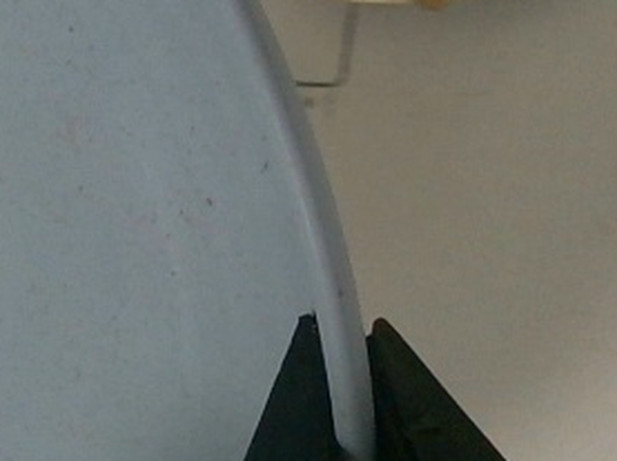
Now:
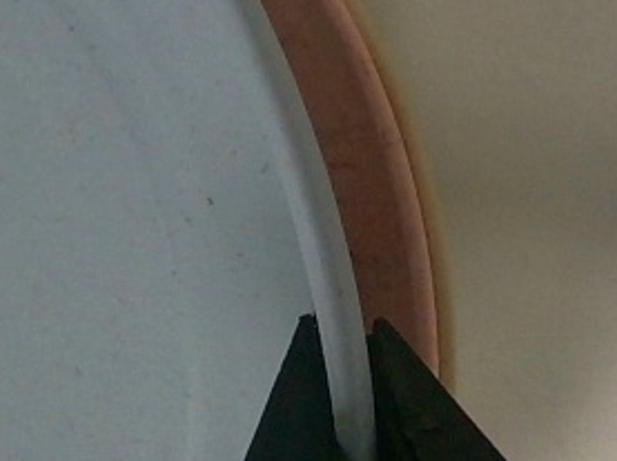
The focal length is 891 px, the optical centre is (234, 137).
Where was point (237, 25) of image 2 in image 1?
moved
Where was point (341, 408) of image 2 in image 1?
on the gripper
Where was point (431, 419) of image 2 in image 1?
on the gripper
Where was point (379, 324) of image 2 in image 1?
on the gripper
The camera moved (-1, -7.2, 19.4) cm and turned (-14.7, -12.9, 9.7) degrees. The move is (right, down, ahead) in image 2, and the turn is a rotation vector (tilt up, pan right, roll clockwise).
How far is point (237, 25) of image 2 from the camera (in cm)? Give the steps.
Same point in image 1: it moved, so can't triangulate
Depth by eye ≈ 8.1 cm
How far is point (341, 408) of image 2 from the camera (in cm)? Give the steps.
Same point in image 1: it moves with the camera, so can't triangulate
Depth by eye ≈ 8.2 cm
